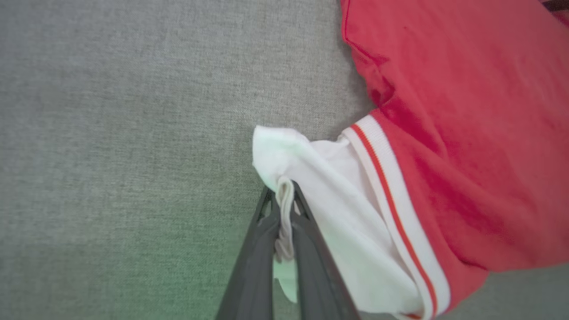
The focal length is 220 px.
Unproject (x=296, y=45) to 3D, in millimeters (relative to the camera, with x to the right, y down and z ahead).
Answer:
(7, -63, 127)

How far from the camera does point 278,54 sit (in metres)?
0.12

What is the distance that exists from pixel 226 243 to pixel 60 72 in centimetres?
11.9

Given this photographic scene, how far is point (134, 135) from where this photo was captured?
0.10 m

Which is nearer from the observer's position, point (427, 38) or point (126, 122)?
point (126, 122)

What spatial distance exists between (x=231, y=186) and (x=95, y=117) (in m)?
0.07

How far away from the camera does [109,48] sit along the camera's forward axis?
4.31 inches

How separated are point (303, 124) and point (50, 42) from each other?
13.9cm

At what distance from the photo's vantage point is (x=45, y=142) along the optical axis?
0.10 metres

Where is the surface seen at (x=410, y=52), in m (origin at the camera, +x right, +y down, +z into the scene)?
(0.092, -0.073, 0.156)

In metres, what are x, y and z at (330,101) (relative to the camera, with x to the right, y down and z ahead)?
(0.026, -0.029, 0.124)

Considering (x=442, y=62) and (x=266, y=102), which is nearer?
(x=266, y=102)

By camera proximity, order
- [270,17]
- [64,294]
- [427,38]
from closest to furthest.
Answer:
[64,294] < [270,17] < [427,38]

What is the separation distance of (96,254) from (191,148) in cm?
6.5

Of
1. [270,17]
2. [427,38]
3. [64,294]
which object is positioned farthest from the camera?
[427,38]

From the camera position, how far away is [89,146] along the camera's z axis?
0.10 m

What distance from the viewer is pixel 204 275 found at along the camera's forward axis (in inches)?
4.06

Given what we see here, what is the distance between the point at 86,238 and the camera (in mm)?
96

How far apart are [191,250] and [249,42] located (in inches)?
4.47

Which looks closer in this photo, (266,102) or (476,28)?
(266,102)

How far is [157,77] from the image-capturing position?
4.35 inches

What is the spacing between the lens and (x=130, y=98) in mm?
107

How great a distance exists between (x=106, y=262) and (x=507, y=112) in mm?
278
